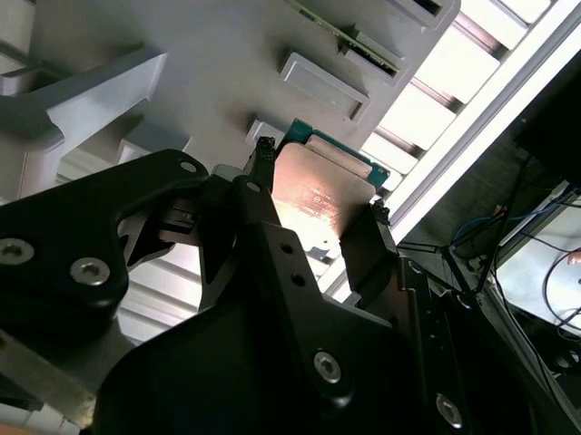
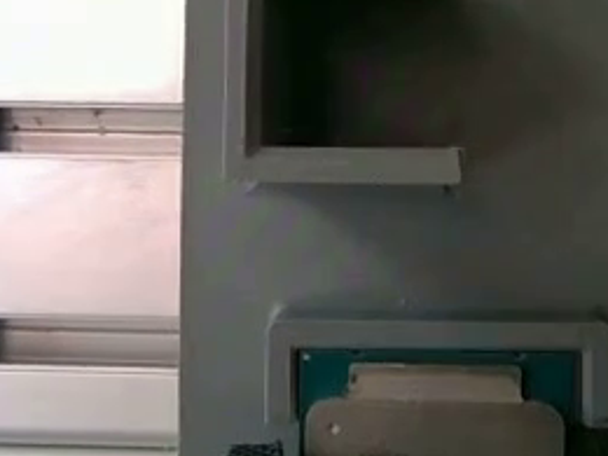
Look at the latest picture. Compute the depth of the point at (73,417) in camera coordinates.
18.4 centimeters

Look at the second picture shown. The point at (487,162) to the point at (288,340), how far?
4.7 centimeters

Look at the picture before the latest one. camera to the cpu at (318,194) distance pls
14.7 centimeters

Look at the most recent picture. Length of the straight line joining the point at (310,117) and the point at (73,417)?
7.3 centimeters

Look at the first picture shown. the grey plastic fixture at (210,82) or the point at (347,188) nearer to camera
the point at (347,188)

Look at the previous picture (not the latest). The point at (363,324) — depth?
8.5 centimeters

